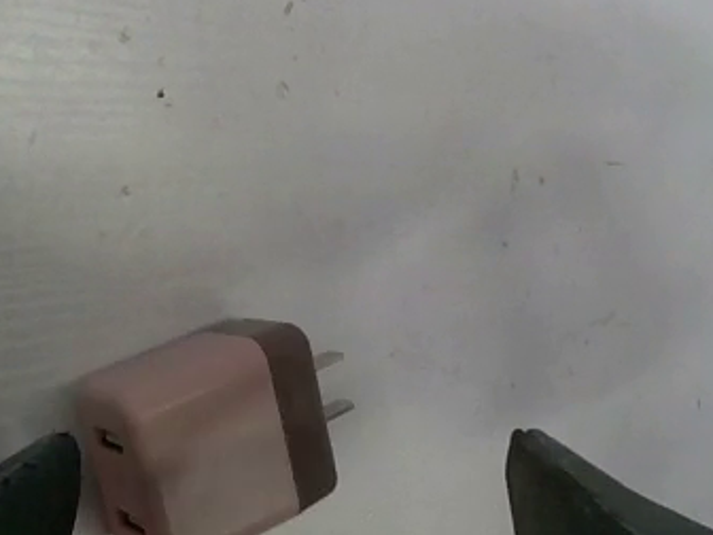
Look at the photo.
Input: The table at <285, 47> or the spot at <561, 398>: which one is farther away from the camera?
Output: the spot at <561, 398>
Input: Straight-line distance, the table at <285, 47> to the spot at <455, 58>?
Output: 62 millimetres
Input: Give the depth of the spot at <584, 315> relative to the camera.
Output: 301 millimetres
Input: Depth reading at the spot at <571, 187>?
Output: 287 millimetres
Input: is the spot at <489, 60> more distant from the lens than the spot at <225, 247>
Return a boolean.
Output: true
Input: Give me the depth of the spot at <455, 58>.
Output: 239 millimetres
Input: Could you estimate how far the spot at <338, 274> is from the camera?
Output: 215 millimetres
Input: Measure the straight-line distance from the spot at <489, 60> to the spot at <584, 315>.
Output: 104 millimetres
